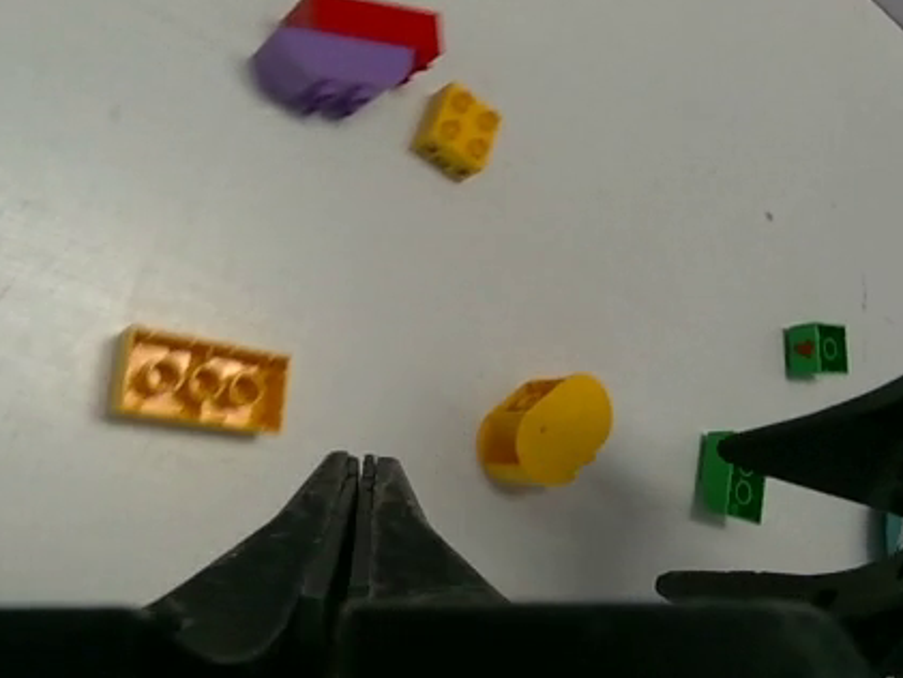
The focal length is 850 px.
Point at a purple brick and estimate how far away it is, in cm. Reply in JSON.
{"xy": [314, 71], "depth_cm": 34.4}
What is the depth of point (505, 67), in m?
0.435
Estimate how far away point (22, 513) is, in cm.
30.3
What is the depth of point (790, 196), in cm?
55.2
